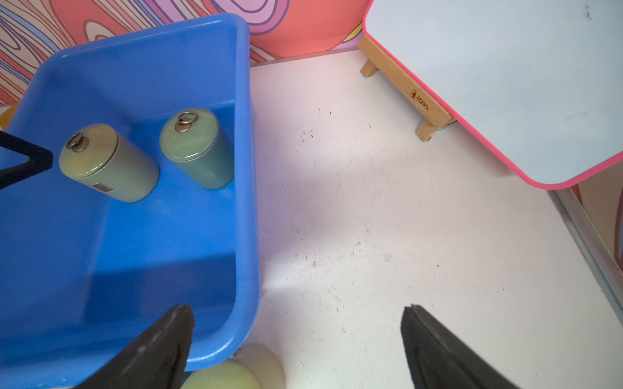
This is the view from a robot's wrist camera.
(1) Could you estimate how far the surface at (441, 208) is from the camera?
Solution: Approximately 30 cm.
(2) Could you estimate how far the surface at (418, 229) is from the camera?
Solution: Approximately 29 cm.
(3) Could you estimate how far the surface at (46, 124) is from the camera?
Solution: Approximately 30 cm.
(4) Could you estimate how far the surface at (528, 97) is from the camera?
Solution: Approximately 24 cm.
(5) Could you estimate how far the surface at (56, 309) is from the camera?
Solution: Approximately 27 cm.
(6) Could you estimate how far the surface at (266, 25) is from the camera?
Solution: Approximately 43 cm.
